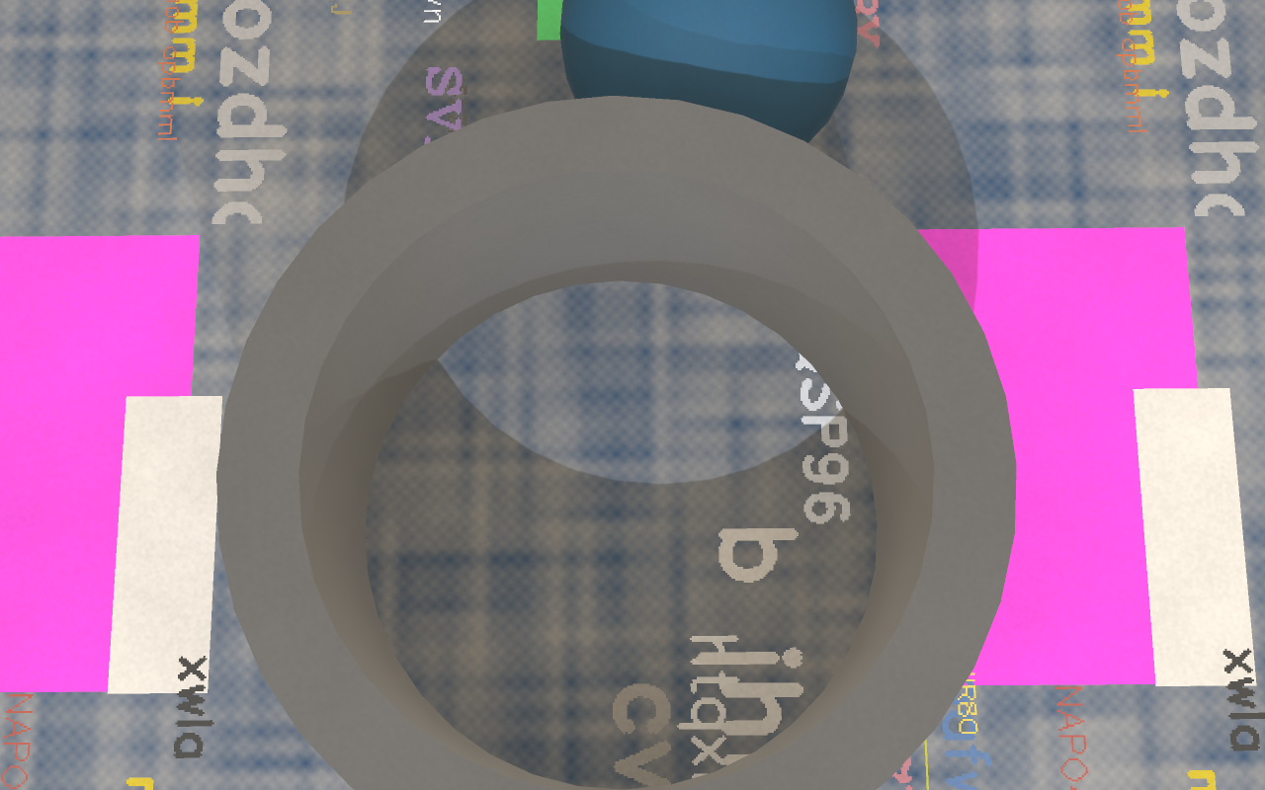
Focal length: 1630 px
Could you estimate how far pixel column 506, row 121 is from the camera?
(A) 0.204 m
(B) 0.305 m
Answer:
A
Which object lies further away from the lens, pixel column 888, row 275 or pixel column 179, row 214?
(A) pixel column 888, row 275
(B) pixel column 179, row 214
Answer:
B
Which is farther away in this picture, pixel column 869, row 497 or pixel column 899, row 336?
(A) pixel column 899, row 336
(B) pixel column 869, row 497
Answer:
B
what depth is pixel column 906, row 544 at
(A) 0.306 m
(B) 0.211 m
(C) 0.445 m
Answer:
B
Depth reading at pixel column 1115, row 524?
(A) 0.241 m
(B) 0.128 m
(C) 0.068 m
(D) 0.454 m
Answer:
A
